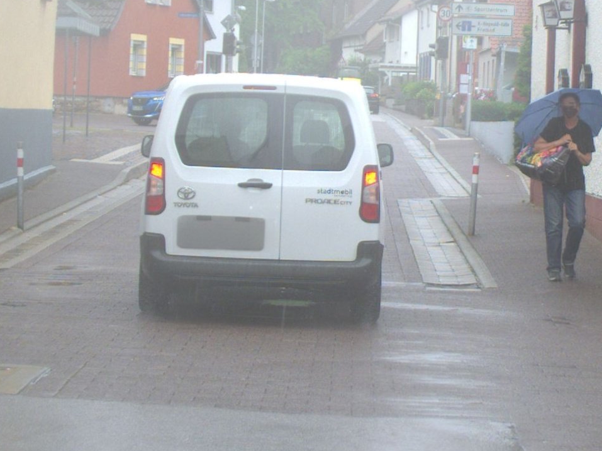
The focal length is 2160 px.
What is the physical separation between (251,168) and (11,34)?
11682mm

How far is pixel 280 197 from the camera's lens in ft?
49.2

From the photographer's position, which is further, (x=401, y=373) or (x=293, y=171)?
(x=293, y=171)

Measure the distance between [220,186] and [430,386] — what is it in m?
2.93

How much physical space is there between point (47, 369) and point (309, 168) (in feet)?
9.74

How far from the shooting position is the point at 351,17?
14915mm

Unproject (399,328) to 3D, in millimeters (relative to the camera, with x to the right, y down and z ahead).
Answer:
(706, 734, 15489)

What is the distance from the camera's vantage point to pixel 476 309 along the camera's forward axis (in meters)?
17.3

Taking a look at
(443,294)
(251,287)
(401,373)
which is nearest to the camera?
(401,373)

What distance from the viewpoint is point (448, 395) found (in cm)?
1244

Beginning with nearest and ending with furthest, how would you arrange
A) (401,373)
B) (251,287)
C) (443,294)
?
(401,373) → (251,287) → (443,294)

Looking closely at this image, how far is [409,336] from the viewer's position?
15284 mm

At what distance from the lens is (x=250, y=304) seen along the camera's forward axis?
15038 millimetres

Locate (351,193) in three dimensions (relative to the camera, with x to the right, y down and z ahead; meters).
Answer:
(0.35, -0.22, 15.02)

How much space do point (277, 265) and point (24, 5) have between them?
12.8m

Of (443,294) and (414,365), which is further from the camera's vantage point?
(443,294)

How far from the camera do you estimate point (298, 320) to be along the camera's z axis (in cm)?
1588

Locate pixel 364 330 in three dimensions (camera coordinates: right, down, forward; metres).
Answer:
(0.46, 0.76, 15.59)

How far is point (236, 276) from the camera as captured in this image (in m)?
15.0

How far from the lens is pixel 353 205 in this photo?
49.3 ft

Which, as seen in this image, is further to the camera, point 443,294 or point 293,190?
point 443,294

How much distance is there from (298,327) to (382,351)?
4.21 feet

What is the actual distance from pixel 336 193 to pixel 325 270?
0.55 meters
